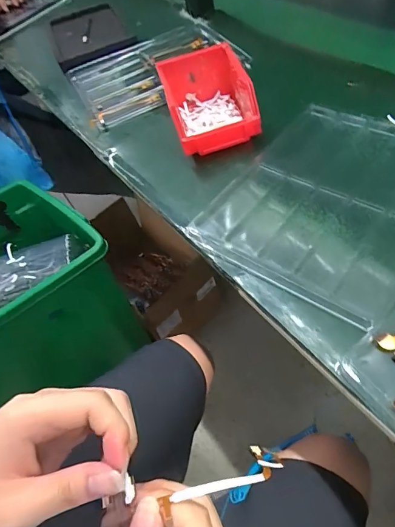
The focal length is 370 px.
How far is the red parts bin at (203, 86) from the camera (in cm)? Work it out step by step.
Edges: (196, 50), (227, 149)
True size ≈ 14.0 cm
Size in pixels = √((227 − 196)² + (149 − 50)²) = 104 px
Distance = focal length × true size / size in pixels = 370 × 14.0 / 104 = 49.8 cm
